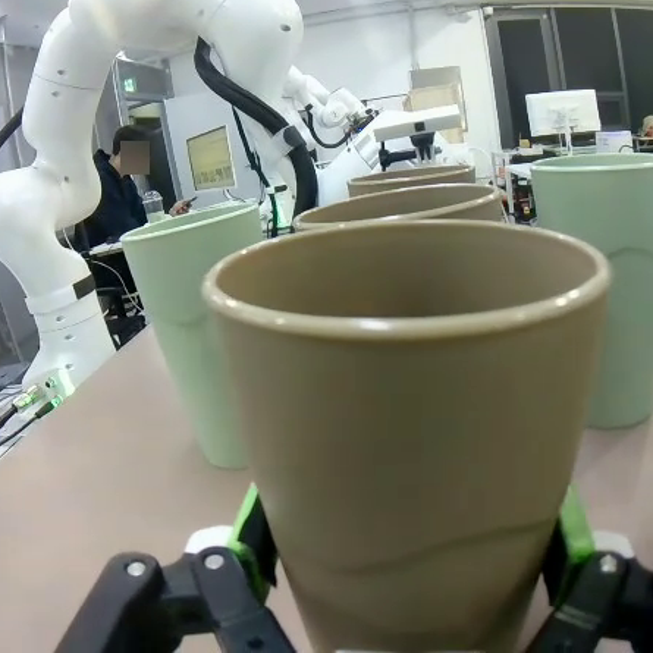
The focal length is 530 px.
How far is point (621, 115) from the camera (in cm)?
542.8
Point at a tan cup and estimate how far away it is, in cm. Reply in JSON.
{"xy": [414, 380], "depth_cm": 6.8}
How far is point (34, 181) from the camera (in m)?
0.601
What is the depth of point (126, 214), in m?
2.513
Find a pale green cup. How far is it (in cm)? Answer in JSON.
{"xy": [170, 253], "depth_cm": 26.5}
